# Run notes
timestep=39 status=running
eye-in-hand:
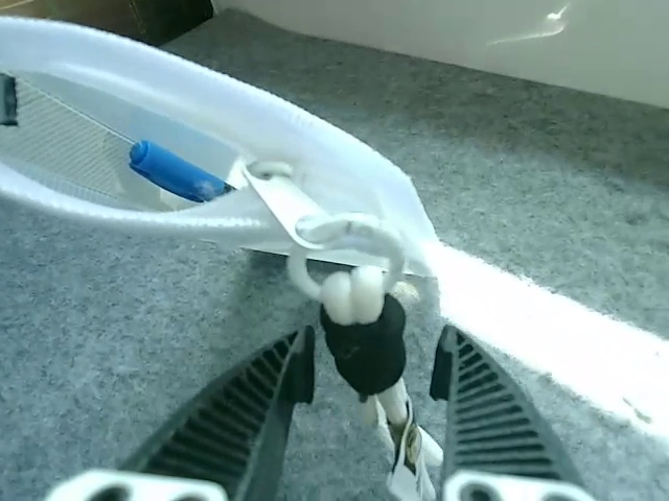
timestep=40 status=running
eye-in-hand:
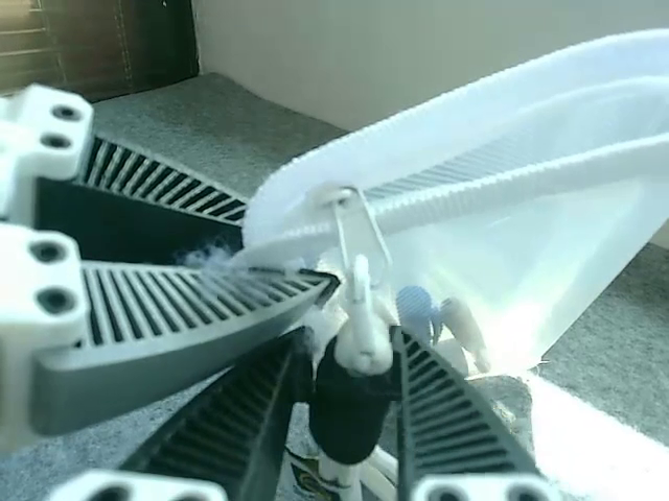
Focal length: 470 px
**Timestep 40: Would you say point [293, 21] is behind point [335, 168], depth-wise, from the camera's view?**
Yep

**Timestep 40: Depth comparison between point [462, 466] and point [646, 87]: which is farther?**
Point [646, 87]

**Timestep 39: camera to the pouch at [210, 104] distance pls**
Roughly 0.103 meters

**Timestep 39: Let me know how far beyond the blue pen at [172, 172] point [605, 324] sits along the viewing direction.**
Roughly 0.060 meters

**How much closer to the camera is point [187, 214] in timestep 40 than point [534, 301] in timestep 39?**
0.132 meters

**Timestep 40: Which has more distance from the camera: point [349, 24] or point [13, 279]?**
Point [349, 24]

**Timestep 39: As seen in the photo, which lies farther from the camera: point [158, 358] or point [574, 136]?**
Point [574, 136]

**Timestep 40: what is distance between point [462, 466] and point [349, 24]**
Roughly 0.541 meters

